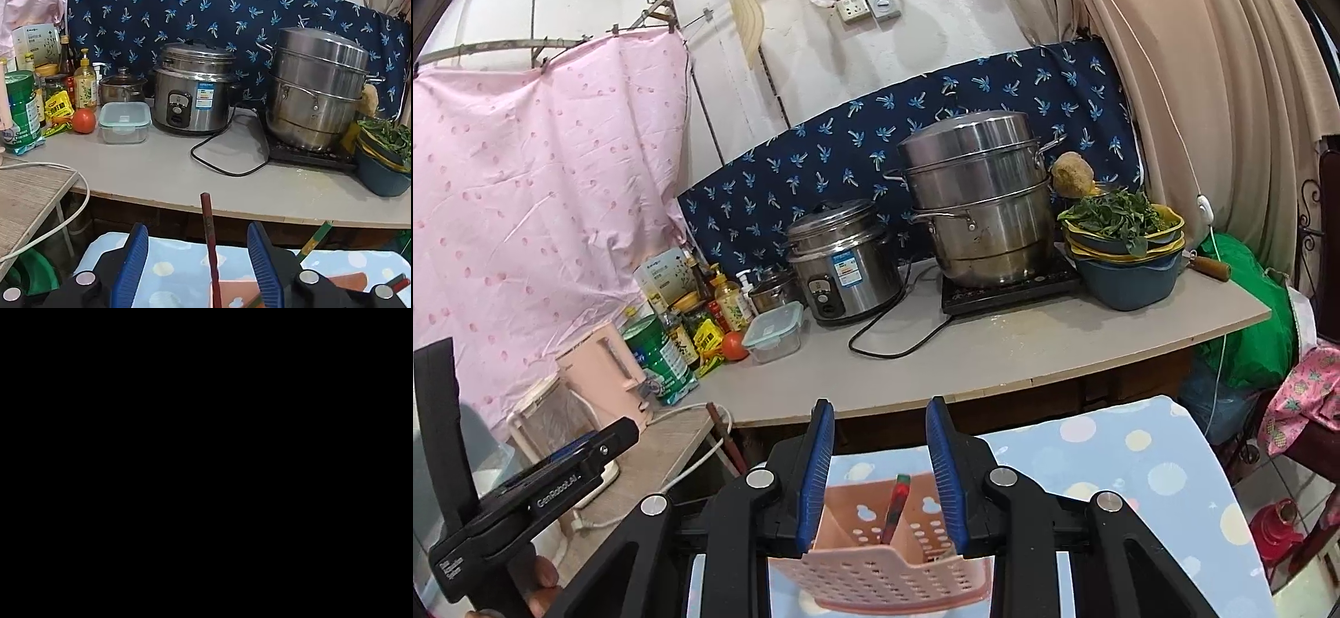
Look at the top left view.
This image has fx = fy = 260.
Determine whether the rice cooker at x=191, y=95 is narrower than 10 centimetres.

no

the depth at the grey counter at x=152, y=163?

64 centimetres

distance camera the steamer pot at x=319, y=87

59 centimetres

